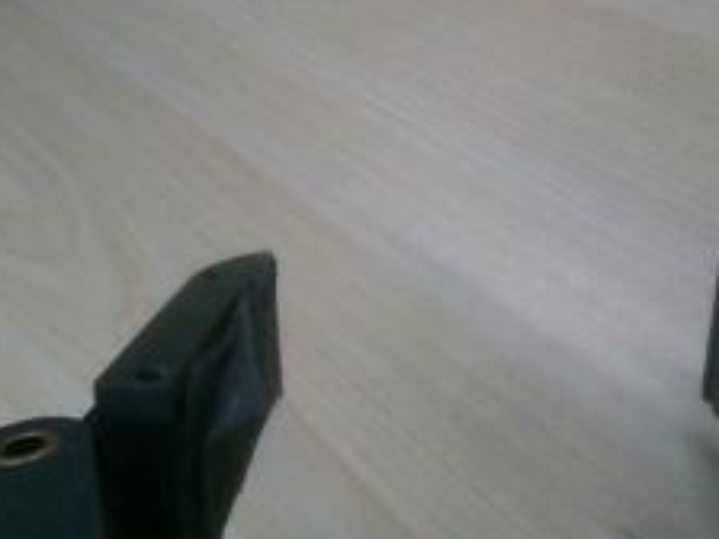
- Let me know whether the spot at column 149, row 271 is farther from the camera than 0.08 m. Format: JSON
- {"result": true}
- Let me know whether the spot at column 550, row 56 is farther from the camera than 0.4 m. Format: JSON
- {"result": false}
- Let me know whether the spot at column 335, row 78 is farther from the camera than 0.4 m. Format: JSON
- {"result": false}
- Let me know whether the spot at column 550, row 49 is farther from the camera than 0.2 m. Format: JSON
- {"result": false}
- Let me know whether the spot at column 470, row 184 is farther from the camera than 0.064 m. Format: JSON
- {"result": true}
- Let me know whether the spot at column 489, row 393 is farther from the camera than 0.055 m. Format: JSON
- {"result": true}
